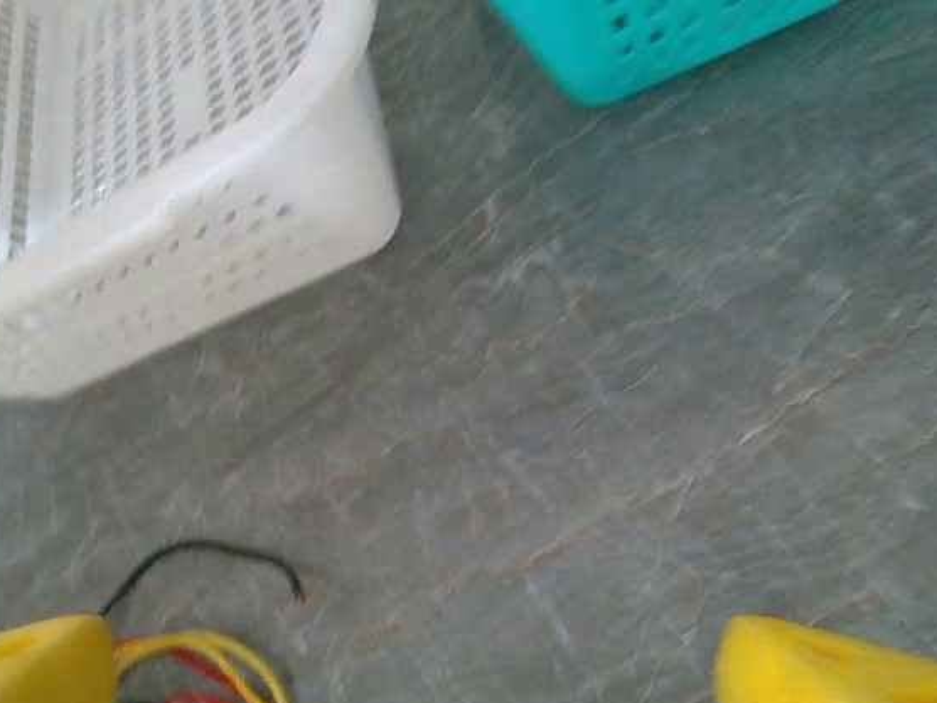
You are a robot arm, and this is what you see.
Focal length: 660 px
[request] Is a teal basket in the frame?
[reply] yes
